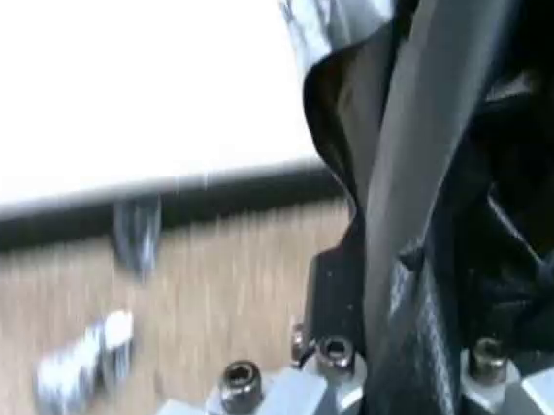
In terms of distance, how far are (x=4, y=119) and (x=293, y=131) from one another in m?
0.264

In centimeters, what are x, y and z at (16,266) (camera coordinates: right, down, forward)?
(-27.2, 4.8, 54.4)

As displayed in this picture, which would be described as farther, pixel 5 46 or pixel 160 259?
pixel 160 259

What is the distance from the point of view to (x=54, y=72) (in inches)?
17.50

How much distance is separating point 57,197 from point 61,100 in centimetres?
9.4

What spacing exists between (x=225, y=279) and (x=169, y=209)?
85mm

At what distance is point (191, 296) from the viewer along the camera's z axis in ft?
1.699

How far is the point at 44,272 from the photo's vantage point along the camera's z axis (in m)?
0.538

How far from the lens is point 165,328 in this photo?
1.634ft

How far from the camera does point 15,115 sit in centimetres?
46.3

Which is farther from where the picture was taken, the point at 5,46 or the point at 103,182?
the point at 103,182

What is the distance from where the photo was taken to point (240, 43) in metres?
0.449

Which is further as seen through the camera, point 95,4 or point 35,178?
point 35,178

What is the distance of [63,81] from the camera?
45.0 cm

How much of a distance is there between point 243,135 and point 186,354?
17.6 centimetres

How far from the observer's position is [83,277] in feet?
1.752

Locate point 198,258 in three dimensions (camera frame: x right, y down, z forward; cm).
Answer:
(-8.5, 4.3, 54.6)

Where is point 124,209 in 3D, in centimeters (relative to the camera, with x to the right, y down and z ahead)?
(-15.9, 0.3, 53.3)

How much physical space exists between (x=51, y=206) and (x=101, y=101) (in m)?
0.118

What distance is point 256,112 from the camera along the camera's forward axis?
495 millimetres

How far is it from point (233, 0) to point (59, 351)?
30.0 cm
